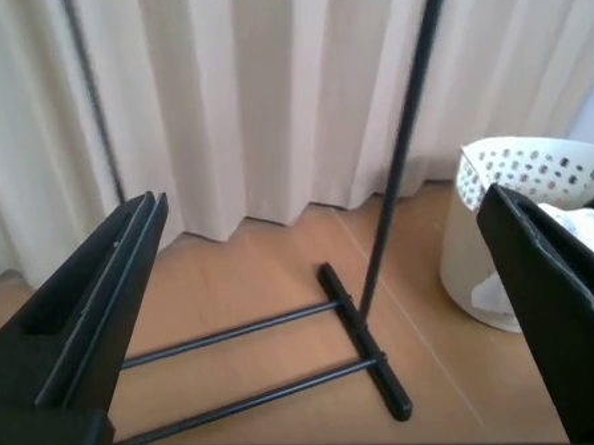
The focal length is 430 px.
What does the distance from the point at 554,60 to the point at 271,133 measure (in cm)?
83.2

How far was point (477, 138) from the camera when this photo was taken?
1.317 metres

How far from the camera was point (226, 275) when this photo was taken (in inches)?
42.75

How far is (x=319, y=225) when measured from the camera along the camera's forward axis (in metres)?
1.248

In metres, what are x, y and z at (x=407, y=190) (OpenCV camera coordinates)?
(0.332, -0.097, 1.317)

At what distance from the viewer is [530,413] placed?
2.829 feet

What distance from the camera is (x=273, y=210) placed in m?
1.170

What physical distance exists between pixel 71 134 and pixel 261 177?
451 millimetres

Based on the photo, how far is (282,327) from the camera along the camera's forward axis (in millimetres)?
983

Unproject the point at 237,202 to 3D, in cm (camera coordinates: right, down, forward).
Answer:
(-15.7, -5.2, 112.7)

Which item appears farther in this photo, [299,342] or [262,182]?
[262,182]

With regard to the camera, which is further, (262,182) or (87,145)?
(262,182)

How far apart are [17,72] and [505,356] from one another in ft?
3.687

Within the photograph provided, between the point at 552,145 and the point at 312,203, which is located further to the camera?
the point at 312,203

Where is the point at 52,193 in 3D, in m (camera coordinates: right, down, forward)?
(-0.522, -0.063, 0.912)

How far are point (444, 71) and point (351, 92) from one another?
0.246 metres

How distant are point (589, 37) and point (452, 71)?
0.446m

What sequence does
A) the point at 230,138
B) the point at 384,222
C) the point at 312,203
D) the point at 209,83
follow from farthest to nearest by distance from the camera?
the point at 312,203, the point at 230,138, the point at 209,83, the point at 384,222

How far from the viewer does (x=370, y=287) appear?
0.861m

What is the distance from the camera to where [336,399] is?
2.837 ft

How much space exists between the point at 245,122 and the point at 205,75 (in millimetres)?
188

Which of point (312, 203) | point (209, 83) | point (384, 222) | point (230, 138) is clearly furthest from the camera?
point (312, 203)

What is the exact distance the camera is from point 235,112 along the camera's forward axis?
0.986 metres
